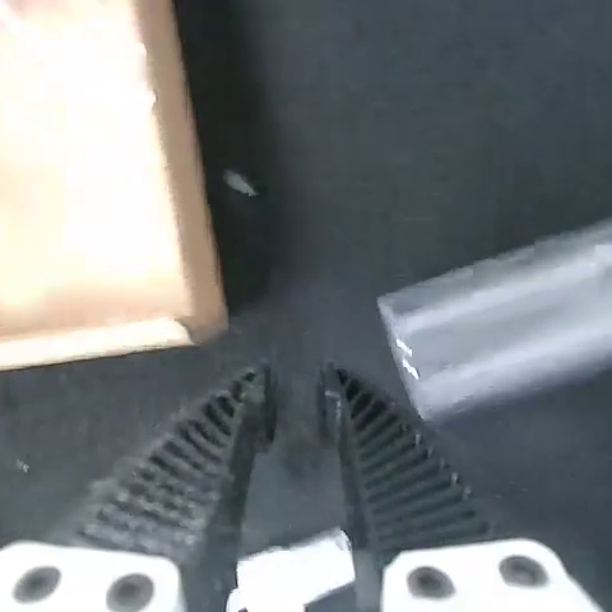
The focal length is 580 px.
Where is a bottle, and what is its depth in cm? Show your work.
Position in the image: (594, 298)
Endpoints: (545, 239), (586, 374)
Size in the image = sqrt((586 - 545)^2 + (374 - 239)^2) = 141 px
Real size ≈ 5.1 cm
Distance = focal length * real size / size in the image = 580 * 5.1 / 141 = 21.0 cm
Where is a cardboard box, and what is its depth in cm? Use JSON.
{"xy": [68, 247], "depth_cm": 22.6}
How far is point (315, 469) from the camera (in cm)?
22.3
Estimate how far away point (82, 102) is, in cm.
22.1
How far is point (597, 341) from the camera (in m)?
0.204
